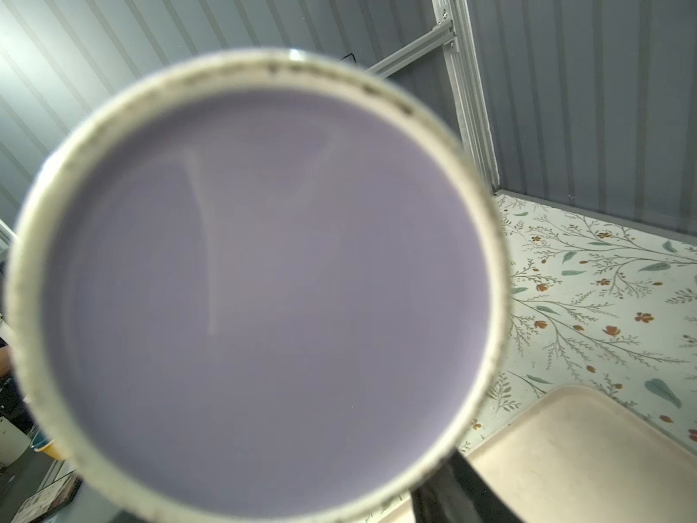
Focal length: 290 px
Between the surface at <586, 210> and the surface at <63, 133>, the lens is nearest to the surface at <63, 133>.
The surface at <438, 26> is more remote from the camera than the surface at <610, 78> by 16 centimetres.
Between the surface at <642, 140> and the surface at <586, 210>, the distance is 17 centimetres.
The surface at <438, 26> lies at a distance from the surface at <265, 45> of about 37 centimetres.
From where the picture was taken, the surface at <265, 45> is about 55 centimetres away.
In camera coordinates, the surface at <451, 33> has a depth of 65 centimetres.
